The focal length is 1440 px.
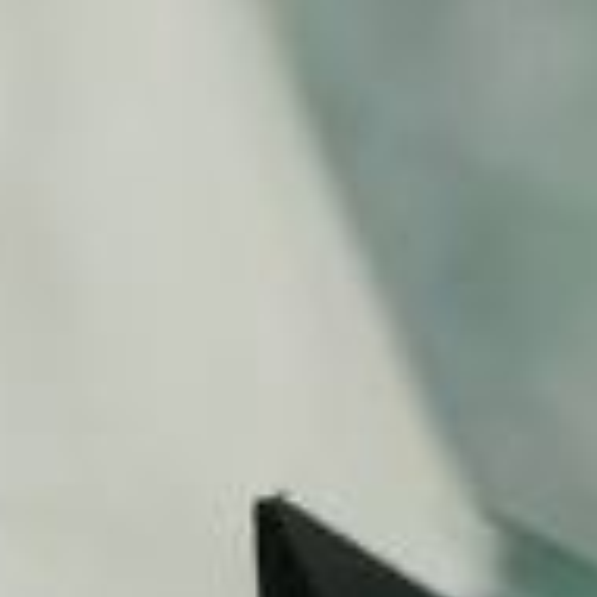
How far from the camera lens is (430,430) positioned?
38.2cm

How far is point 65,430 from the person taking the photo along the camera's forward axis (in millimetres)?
400

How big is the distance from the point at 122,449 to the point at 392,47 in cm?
13.1

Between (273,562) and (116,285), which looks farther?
(116,285)

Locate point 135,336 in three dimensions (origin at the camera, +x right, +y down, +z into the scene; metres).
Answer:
(-0.044, 0.010, 0.391)

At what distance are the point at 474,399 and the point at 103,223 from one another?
107 millimetres

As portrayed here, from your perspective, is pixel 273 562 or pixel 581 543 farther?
pixel 581 543

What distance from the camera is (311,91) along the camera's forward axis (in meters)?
0.37

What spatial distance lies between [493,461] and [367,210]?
72 mm

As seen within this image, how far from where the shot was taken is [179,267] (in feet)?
1.26

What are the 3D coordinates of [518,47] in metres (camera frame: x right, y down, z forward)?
(0.052, -0.061, 0.360)

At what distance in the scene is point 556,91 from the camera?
0.36 metres

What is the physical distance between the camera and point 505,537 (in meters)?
0.38

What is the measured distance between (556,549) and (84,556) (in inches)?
4.98

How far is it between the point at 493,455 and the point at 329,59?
10.9 cm

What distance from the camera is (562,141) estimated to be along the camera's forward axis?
1.186ft

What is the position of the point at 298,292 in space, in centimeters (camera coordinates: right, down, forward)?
(0.0, -0.2, 38.1)

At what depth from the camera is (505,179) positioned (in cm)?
36.7

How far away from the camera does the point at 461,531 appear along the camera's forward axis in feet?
1.26

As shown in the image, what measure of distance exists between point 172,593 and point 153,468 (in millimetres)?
36
